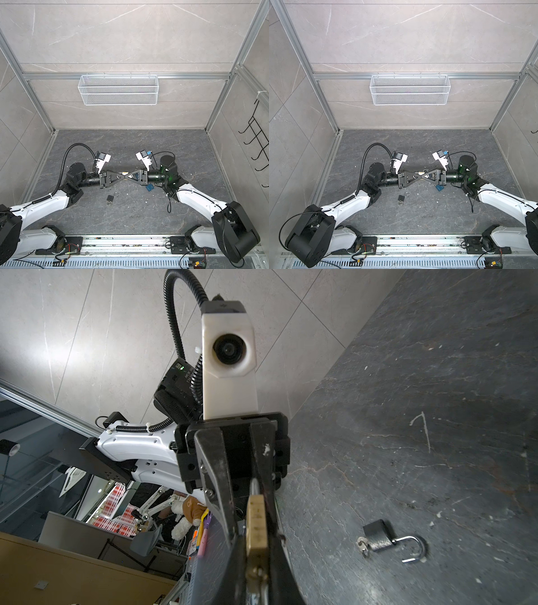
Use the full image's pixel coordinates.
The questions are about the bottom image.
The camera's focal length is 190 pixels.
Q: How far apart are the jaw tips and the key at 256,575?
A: About 2.1 cm straight-line.
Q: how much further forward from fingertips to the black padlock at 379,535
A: Approximately 10.6 cm.
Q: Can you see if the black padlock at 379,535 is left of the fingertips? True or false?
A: False
